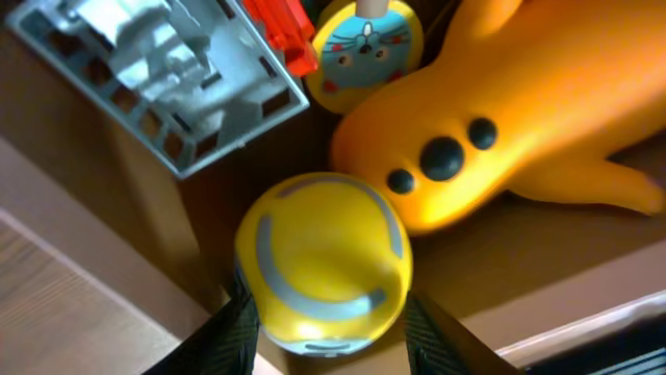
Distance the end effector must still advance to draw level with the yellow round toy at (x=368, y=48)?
approximately 58 mm

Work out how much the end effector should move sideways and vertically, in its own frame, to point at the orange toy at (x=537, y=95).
63 mm right and 53 mm up

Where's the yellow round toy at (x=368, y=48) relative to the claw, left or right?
right

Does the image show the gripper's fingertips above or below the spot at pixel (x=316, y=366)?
above

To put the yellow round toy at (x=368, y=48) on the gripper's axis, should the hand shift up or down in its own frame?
up

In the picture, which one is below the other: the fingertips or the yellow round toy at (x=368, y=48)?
the fingertips

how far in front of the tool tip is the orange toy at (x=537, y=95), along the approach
approximately 34 mm

